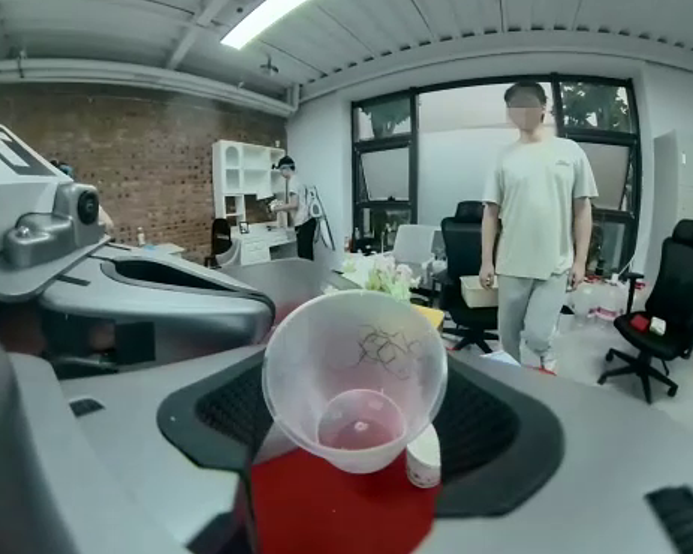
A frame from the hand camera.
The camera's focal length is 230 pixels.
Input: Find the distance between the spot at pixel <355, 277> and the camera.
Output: ~50 cm
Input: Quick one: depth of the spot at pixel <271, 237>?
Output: ~273 cm
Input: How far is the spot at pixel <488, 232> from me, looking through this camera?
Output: ~97 cm
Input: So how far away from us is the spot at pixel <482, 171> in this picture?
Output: ~207 cm
